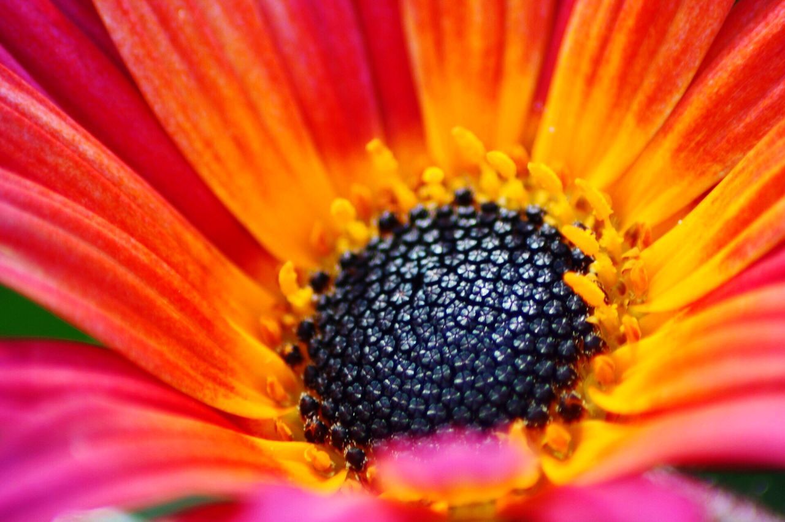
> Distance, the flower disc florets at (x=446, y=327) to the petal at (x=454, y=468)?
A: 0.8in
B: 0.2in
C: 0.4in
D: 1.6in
A: 0.8in
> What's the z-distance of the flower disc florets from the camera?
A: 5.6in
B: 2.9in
B: 2.9in
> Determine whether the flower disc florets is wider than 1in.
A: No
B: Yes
A: No
